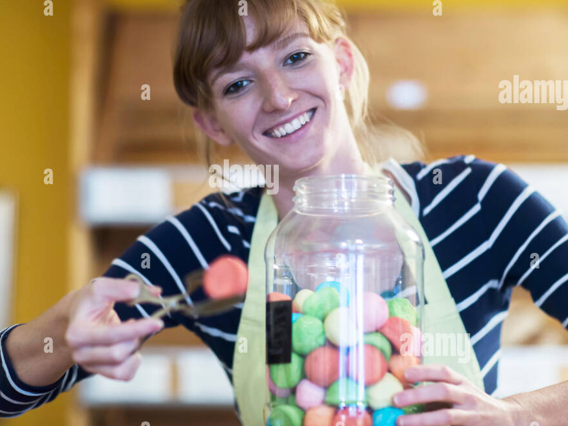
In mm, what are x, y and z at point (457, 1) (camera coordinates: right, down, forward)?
(604, -738, 2750)

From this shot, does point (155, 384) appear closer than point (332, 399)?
No

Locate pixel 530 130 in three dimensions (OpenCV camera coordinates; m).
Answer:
(0.82, -0.28, 2.63)

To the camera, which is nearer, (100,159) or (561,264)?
(561,264)

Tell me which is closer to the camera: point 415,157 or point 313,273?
point 313,273

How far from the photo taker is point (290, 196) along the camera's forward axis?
1.13 m

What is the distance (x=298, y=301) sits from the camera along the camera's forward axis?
2.53 ft

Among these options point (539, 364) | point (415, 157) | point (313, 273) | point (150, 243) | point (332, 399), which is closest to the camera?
point (332, 399)

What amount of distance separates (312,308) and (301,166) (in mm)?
339

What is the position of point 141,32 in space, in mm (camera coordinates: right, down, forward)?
(-498, -630, 2688)

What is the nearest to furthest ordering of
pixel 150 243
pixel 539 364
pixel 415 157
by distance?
pixel 150 243 → pixel 415 157 → pixel 539 364

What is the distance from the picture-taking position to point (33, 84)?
2947 mm

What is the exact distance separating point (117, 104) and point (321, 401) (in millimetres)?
2103

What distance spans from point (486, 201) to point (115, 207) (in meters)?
1.64

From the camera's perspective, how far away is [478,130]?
8.69ft

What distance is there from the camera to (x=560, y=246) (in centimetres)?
101

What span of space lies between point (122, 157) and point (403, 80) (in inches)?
39.1

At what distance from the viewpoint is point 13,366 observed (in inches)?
36.6

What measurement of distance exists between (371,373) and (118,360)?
0.23 m

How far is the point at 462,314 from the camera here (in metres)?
1.06

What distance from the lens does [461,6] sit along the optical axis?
2704 millimetres

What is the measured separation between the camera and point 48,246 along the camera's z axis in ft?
9.54

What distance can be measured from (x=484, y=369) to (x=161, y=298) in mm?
500
